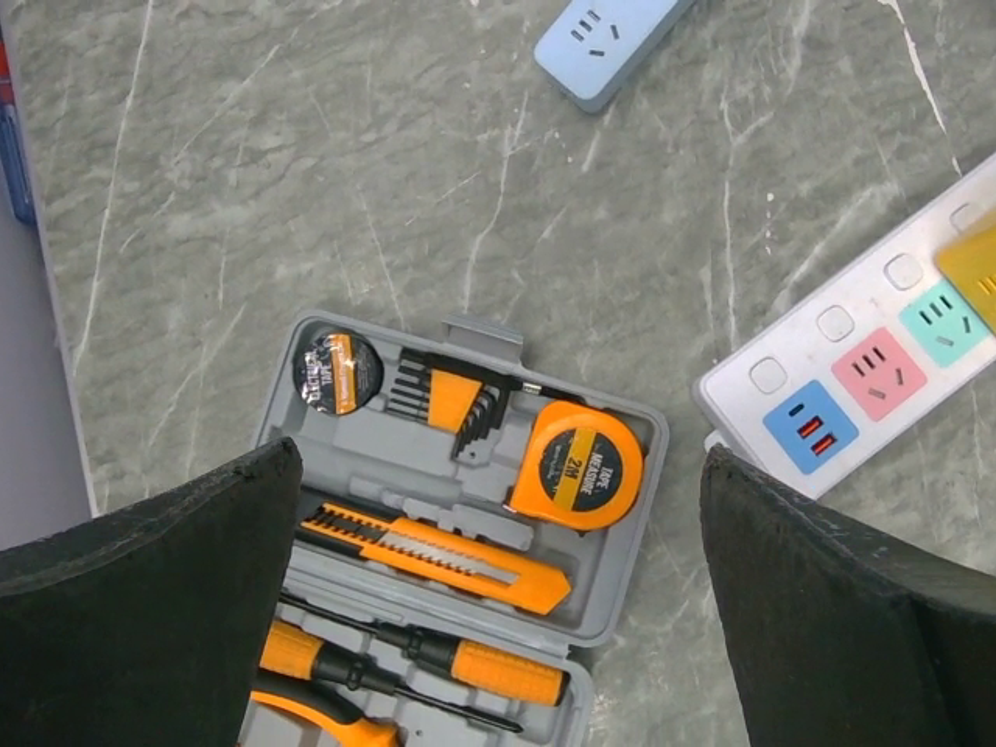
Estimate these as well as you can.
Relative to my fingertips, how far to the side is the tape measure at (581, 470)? 3.1 cm right
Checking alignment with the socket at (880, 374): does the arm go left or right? right
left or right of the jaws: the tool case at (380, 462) left
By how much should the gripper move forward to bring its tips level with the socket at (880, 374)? about 12.4 cm
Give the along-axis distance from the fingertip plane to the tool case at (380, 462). about 10.6 cm
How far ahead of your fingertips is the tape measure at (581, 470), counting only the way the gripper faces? about 9.2 cm
